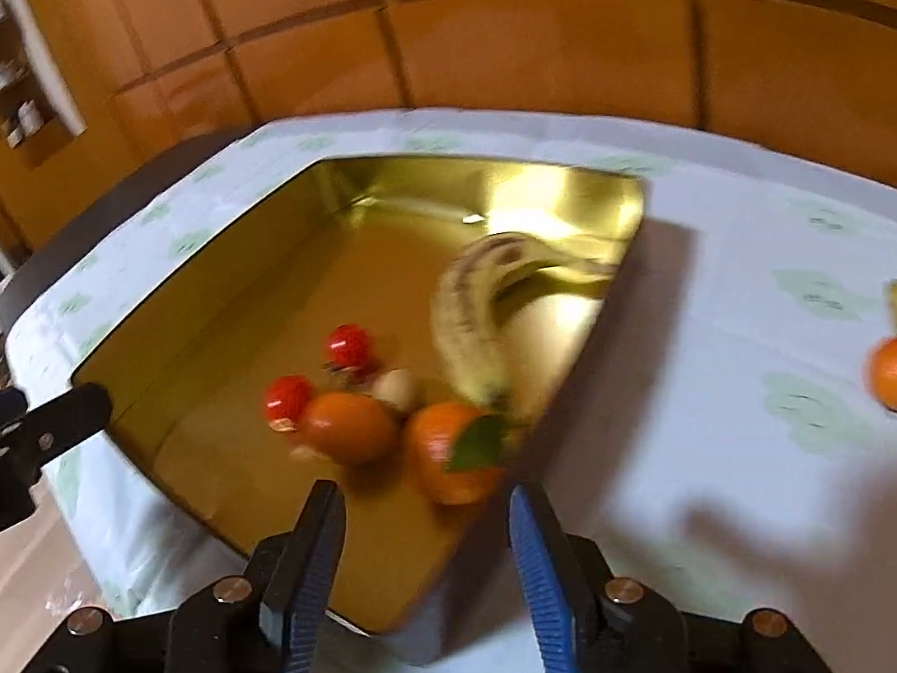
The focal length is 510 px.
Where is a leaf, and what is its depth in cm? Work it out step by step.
Pixel: (480, 446)
Edge pixels: (471, 470), (483, 414)
Span in the image = √((483 - 471)² + (470 - 414)²) = 57 px
Physical span ≈ 2.3 cm
Distance from the camera = focal length × physical span / span in the image = 510 × 2.3 / 57 = 20.6 cm
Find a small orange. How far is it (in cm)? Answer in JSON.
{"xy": [435, 428], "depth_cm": 19.5}
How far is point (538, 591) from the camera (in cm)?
9.0
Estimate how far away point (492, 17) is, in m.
0.456
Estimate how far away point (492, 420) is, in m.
0.199
